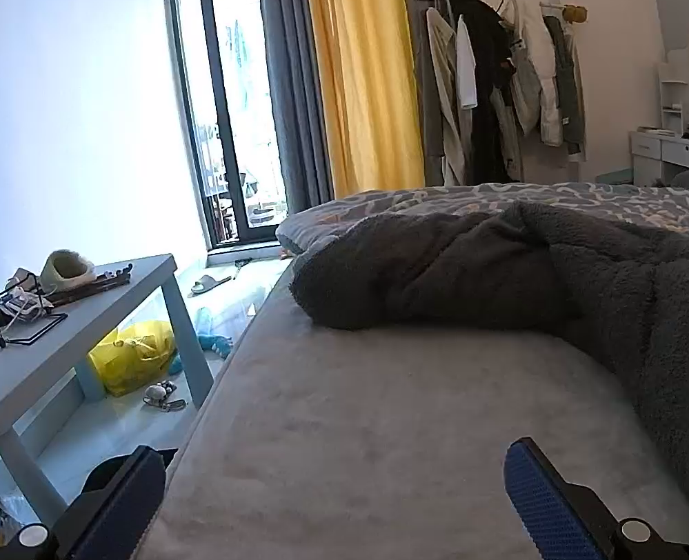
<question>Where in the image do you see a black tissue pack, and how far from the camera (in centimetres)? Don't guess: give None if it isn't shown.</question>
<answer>None</answer>
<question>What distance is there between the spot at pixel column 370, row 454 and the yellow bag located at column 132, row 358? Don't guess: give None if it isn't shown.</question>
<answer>121.3 cm.</answer>
